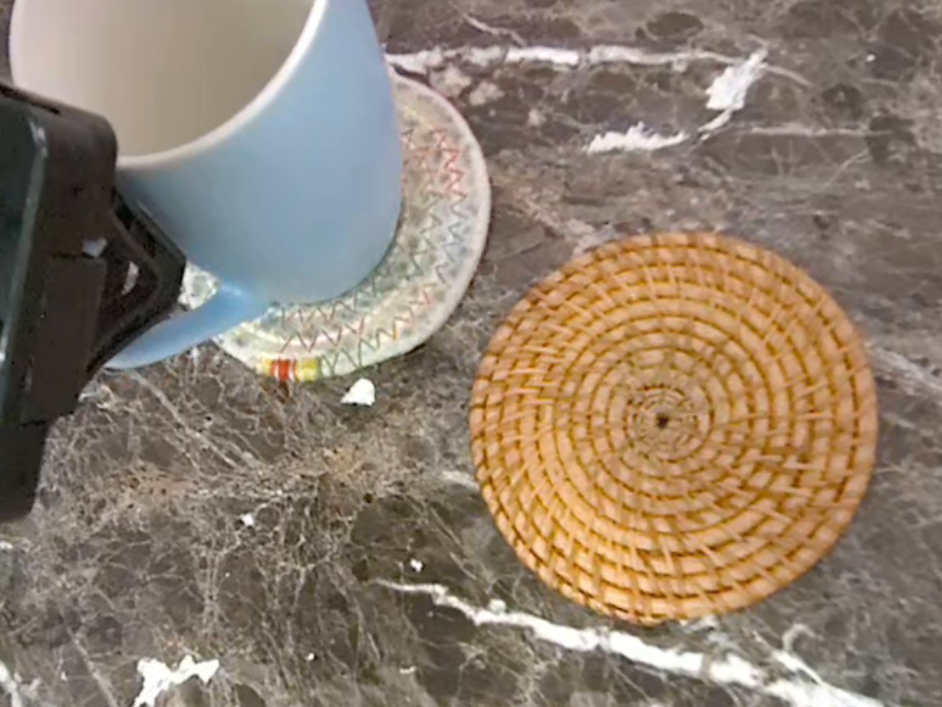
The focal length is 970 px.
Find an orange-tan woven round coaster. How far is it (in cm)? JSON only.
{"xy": [671, 421], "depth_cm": 26.8}
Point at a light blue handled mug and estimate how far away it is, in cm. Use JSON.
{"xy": [279, 211], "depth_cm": 23.7}
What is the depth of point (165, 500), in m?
0.318
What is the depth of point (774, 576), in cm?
24.8
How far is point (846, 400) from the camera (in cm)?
25.4
